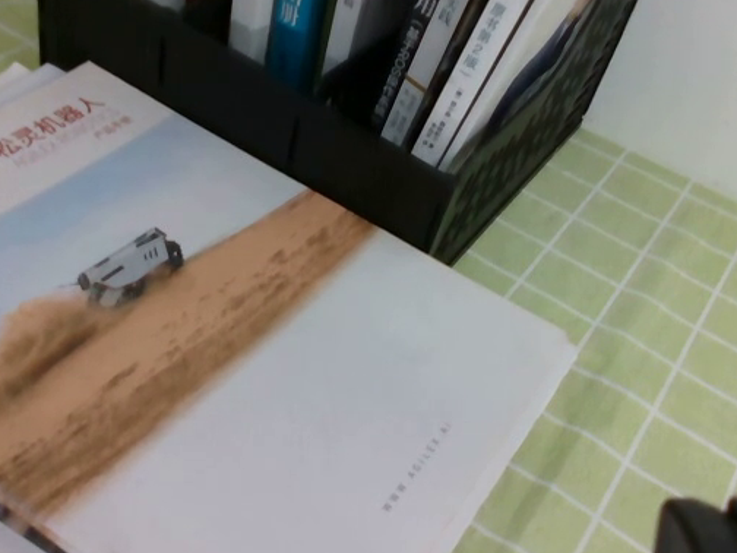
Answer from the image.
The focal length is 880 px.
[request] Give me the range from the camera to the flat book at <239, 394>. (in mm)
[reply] Around 348 mm.
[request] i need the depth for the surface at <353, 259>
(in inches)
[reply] Looks like 16.4 in.
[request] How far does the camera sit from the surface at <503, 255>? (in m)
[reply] It's about 0.521 m away.
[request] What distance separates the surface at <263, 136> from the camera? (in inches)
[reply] It's 17.6 in away.
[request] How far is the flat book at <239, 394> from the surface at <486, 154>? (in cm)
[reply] My estimate is 16.9 cm.
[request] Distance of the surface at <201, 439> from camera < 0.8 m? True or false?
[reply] True.
